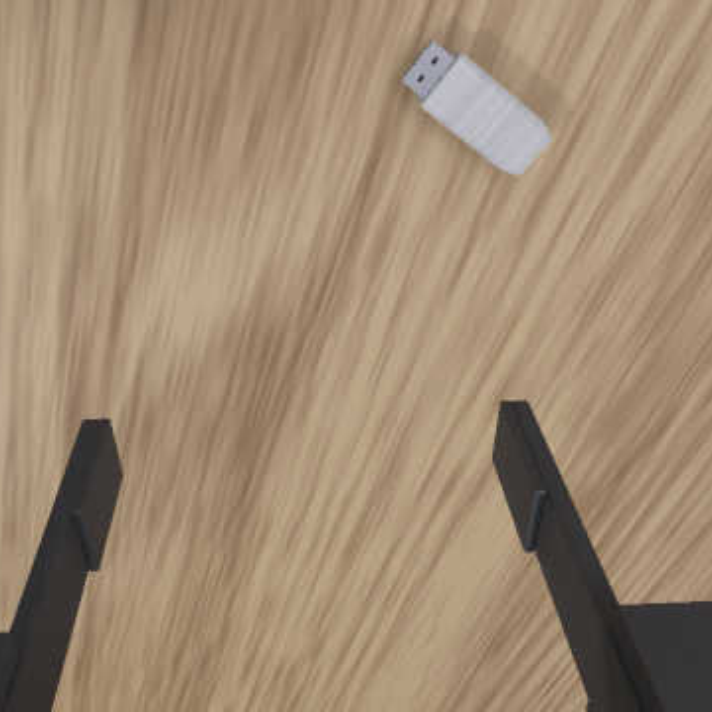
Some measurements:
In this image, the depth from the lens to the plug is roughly 224 millimeters.
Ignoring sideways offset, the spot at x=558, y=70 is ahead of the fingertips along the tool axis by 118 millimeters.
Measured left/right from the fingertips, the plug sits 55 millimeters right.
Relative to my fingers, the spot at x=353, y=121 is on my right.
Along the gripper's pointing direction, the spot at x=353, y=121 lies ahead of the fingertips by 119 millimeters.
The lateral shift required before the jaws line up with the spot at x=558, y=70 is 80 millimeters right.
